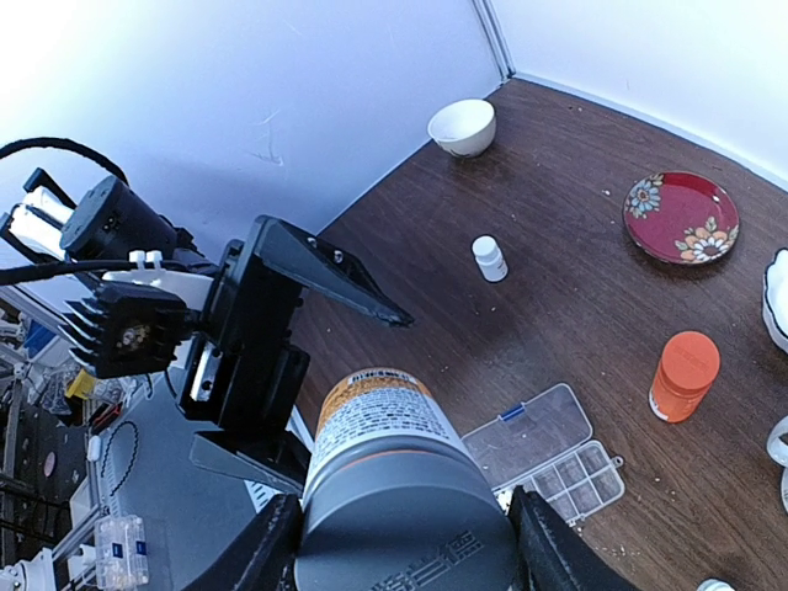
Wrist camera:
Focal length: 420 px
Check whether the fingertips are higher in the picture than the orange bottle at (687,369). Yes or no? No.
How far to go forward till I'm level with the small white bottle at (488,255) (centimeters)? 40.9 cm forward.
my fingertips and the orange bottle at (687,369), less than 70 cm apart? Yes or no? Yes.
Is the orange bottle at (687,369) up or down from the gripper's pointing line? Move down.
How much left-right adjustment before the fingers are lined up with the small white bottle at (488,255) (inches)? Best guess: 4.1 in to the right.
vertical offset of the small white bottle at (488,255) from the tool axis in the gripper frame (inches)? You'd move 2.8 in down.
